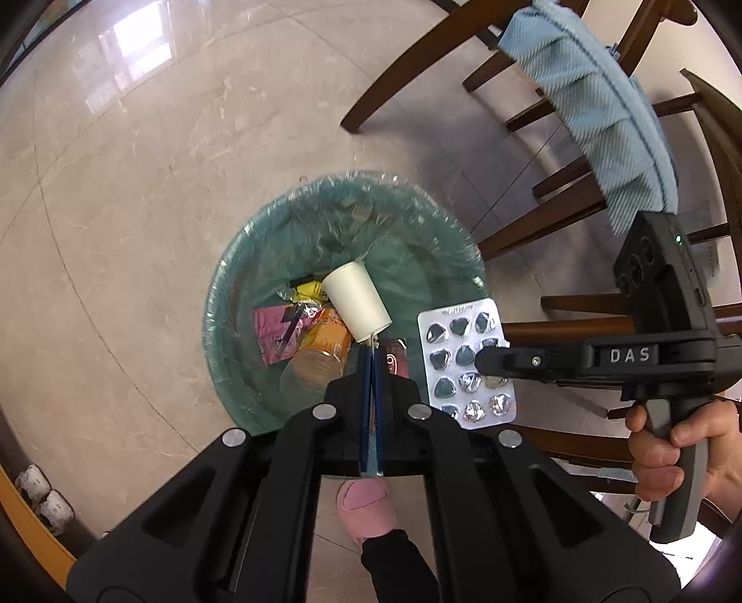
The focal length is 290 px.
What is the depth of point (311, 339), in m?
0.332
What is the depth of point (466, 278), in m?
0.250
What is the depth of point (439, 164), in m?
0.576
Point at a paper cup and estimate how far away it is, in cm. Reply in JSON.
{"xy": [348, 287], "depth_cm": 33.9}
